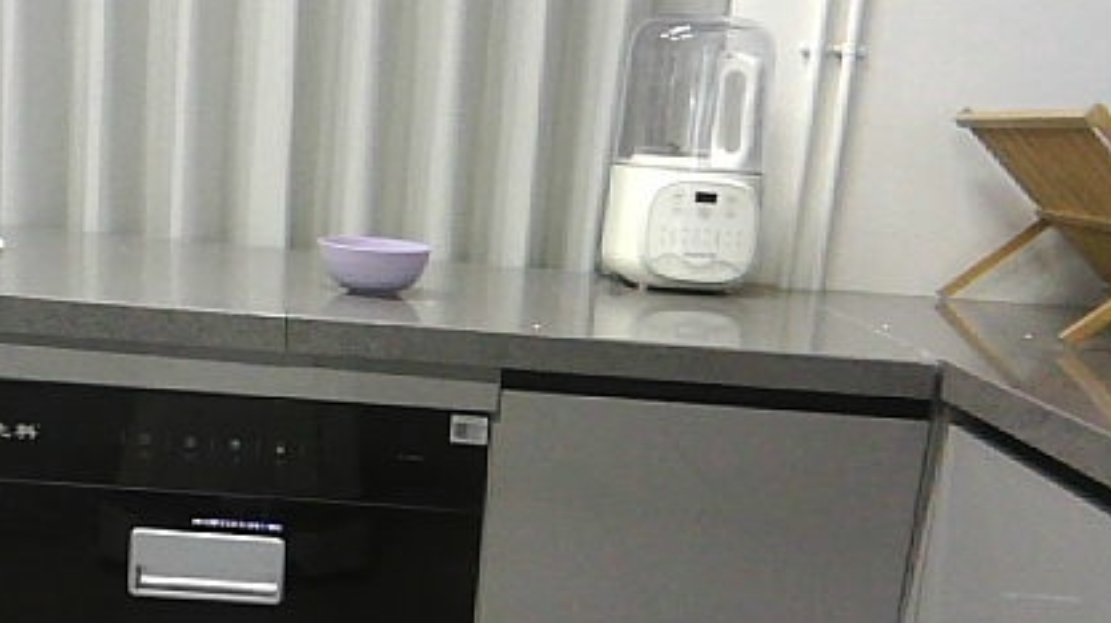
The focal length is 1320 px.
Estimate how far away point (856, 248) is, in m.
2.00
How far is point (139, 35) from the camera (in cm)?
194.6
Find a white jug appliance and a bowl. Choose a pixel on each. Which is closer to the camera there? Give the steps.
White jug appliance: at (696, 78), depth ≈ 180.6 cm
Bowl: at (371, 264), depth ≈ 150.4 cm
Depths: 150.4 < 180.6
Closer to the camera: bowl
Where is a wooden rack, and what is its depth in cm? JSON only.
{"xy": [1093, 185], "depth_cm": 165.7}
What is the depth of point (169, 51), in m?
1.94
